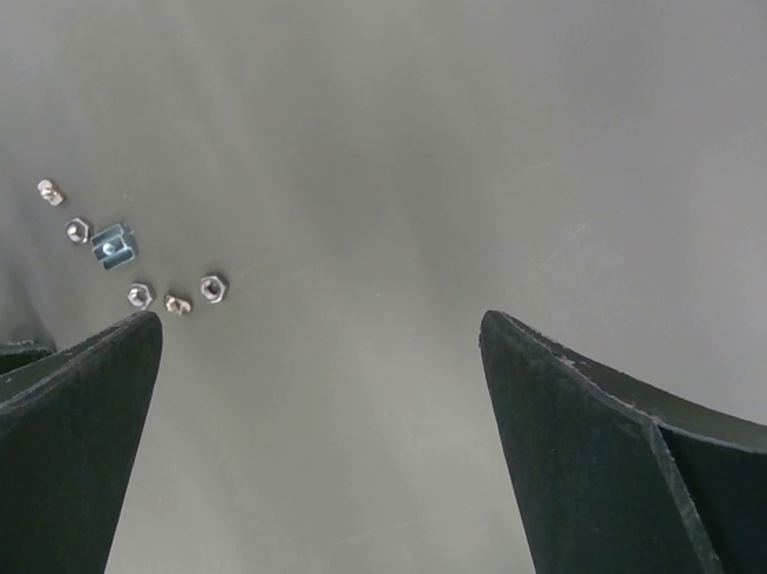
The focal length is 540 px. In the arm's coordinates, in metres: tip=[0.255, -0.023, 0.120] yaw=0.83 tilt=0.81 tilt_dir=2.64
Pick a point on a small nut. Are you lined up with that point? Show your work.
Small nut: at (215, 286)
Going straight down, the gripper lands at: (377, 272)
Gap right in the picture ≈ -0.082 m
Gap up in the picture ≈ -0.010 m
Picture right, in the arm's axes = (cos(yaw), sin(yaw)) = (cos(0.83), sin(0.83)) = (0.675, 0.738)
Picture up, in the arm's axes = (-sin(yaw), cos(yaw)) = (-0.738, 0.675)
Move = gap right × picture right + gap up × picture up = -0.082 × (0.675, 0.738) + (-0.010) × (-0.738, 0.675) = (-0.048, -0.067) m
Target = tip + move = (0.255, -0.023) + (-0.048, -0.067) = (0.207, -0.090) m
Length of the move = √((-0.048)² + (-0.067)²) = 0.082 m
Lined up (within 0.02 m)? 0.082 ≥ 0.02, so no
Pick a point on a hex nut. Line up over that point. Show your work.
Hex nut: at (80, 230)
Going straight down, the gripper lands at: (377, 272)
Gap right in the picture ≈ -0.158 m
Gap up in the picture ≈ 0.017 m
Picture right, in the arm's axes = (cos(yaw), sin(yaw)) = (cos(0.83), sin(0.83)) = (0.675, 0.738)
Picture up, in the arm's axes = (-sin(yaw), cos(yaw)) = (-0.738, 0.675)
Move = gap right × picture right + gap up × picture up = -0.158 × (0.675, 0.738) + 0.017 × (-0.738, 0.675) = (-0.119, -0.105) m
Target = tip + move = (0.255, -0.023) + (-0.119, -0.105) = (0.136, -0.128) m
Length of the move = √((-0.119)² + (-0.105)²) = 0.159 m
Lined up already (within 0.02 m)? 0.159 ≥ 0.02, so no
